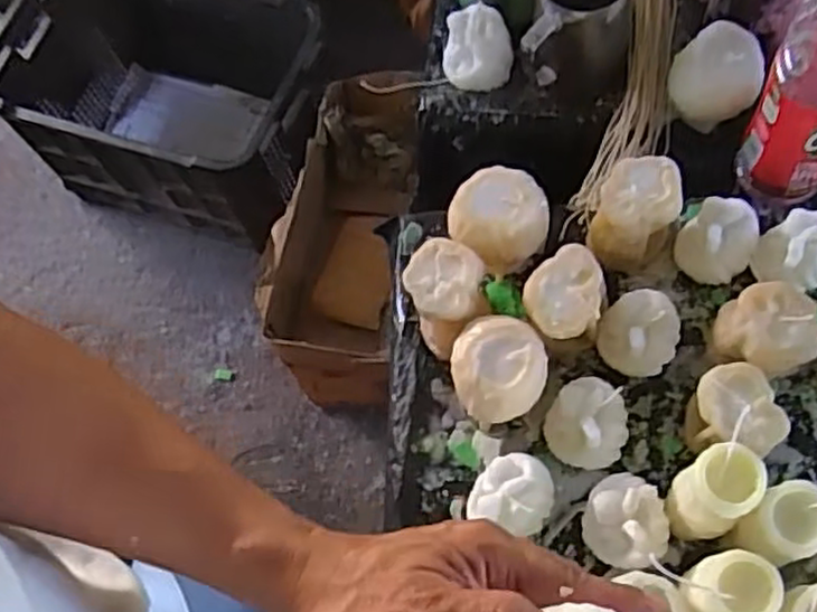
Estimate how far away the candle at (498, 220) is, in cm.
67.6
